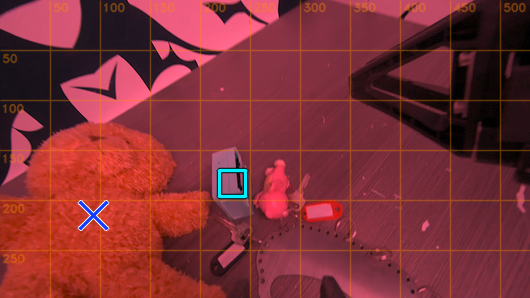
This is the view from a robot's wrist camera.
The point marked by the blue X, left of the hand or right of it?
left
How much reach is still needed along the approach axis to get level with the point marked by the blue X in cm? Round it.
around 11cm
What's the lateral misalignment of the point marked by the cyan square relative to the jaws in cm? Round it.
left by 5cm
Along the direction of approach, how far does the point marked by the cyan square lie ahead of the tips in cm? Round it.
around 14cm
